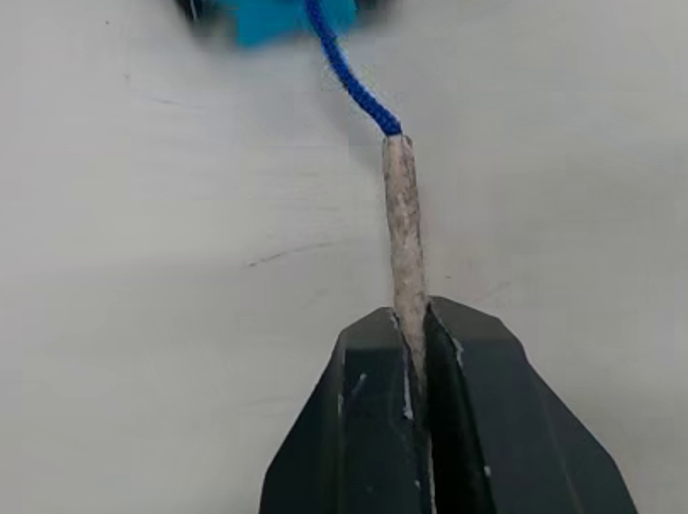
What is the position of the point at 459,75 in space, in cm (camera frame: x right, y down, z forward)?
(2.1, -3.3, 12.1)

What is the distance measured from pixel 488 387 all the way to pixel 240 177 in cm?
6.2

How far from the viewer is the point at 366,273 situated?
0.353 ft

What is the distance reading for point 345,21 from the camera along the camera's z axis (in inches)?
4.66

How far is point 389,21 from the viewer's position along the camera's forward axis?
124 mm

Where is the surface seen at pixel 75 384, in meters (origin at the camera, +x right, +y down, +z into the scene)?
(-0.042, 0.020, 0.102)

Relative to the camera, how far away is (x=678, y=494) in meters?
0.095

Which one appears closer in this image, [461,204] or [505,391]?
[505,391]

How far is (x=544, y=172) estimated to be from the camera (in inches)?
4.50

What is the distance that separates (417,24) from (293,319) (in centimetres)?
6.0

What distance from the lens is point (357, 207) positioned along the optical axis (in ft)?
0.368

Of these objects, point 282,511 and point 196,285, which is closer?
point 282,511

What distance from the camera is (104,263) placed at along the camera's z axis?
0.109 m

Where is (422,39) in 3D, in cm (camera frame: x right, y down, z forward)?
(1.4, -4.0, 12.3)

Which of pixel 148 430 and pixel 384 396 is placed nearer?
pixel 384 396

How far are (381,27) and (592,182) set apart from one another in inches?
1.85

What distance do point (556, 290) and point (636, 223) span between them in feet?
0.064

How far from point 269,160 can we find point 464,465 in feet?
0.220

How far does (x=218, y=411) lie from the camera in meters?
0.100

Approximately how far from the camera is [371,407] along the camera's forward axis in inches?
2.68

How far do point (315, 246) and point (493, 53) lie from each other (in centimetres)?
5.0
